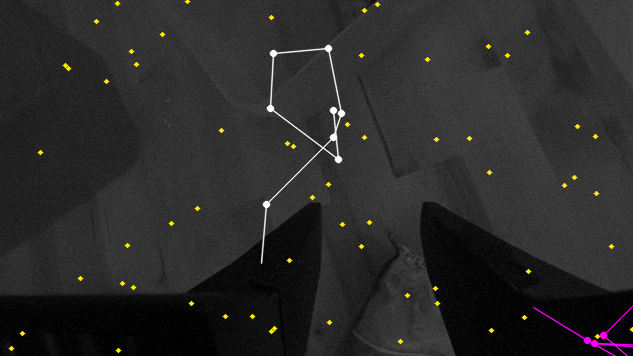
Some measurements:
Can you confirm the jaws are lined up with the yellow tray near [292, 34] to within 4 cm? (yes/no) no
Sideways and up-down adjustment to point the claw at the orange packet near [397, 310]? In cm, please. right 1.6 cm, down 7.6 cm
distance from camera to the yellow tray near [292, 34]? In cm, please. 25.6 cm
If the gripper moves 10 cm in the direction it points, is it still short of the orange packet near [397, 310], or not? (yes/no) no
